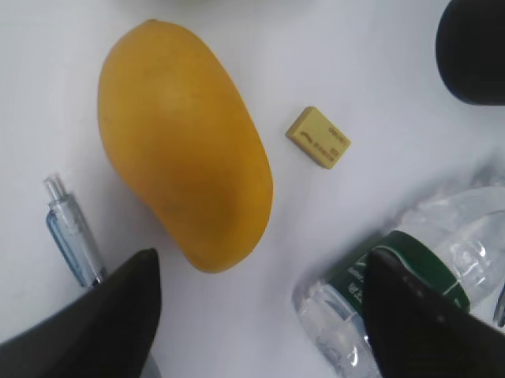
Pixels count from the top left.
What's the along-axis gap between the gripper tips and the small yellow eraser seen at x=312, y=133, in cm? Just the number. 11.0
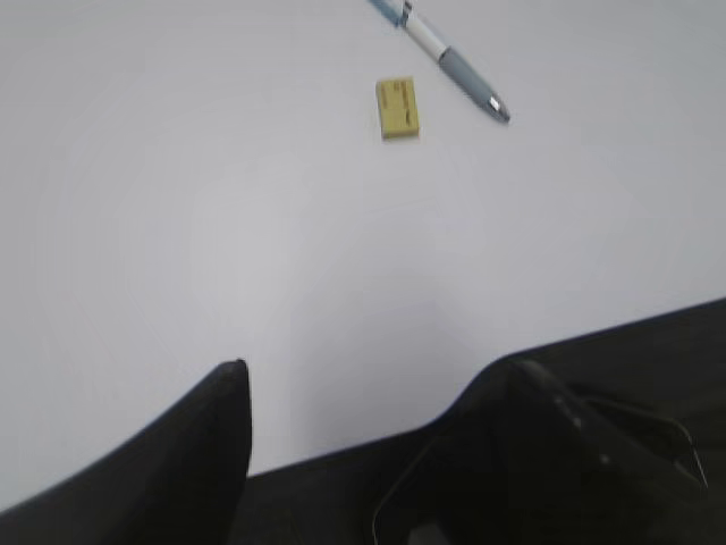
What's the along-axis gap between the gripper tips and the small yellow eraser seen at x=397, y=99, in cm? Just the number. 23.1
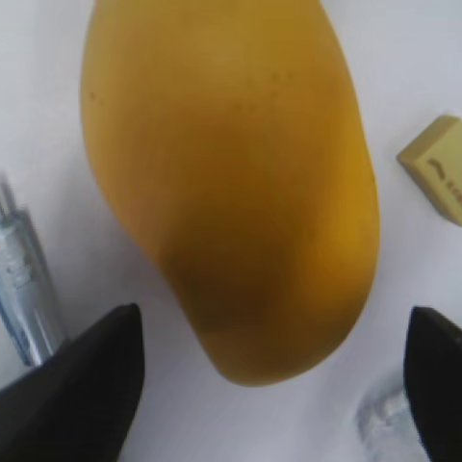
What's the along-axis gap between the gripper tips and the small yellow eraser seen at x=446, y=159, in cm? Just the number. 4.8
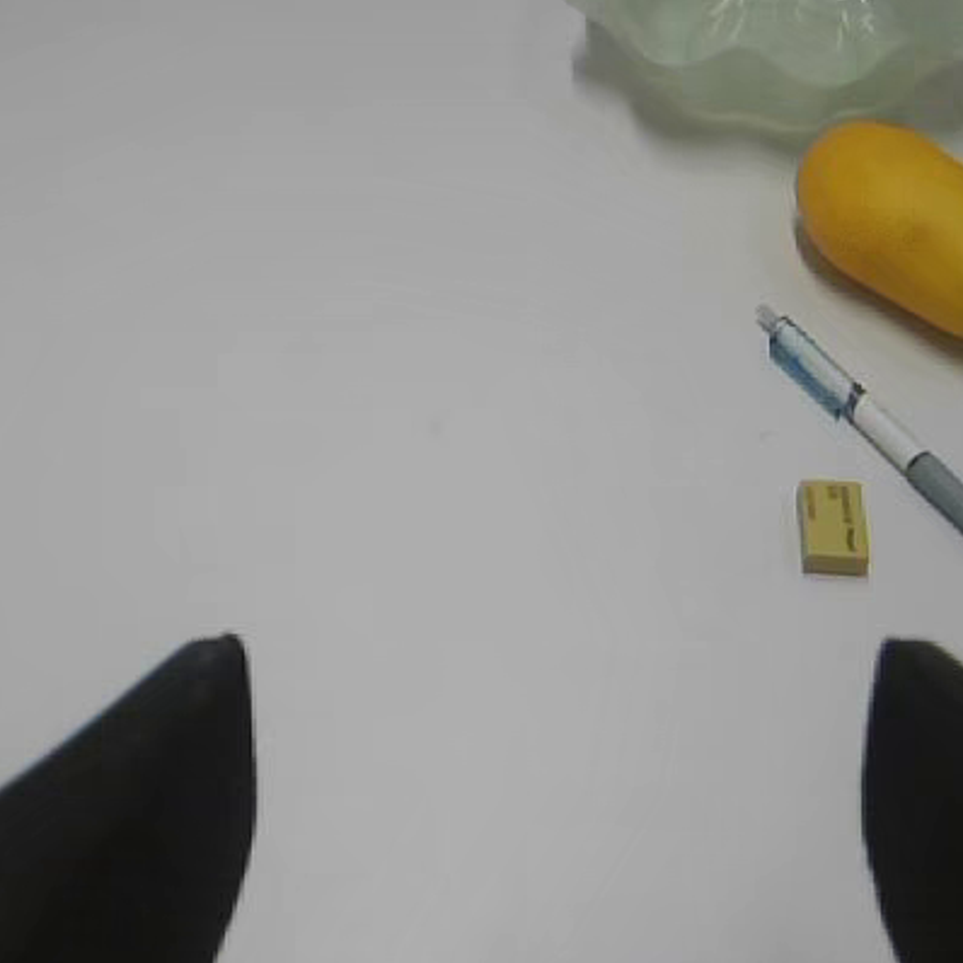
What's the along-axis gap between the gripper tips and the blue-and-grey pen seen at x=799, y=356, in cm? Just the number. 34.4
